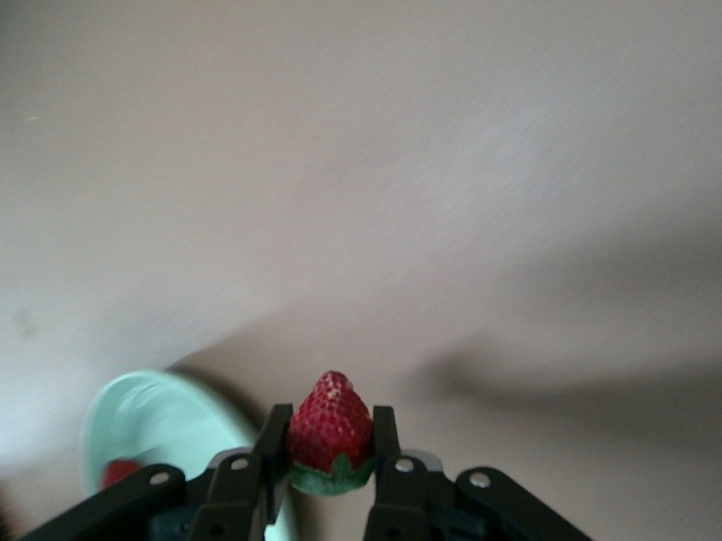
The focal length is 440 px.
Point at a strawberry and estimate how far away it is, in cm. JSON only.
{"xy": [332, 425], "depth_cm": 13.6}
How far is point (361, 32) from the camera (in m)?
0.211
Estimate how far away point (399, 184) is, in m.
0.213
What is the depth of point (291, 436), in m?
0.139
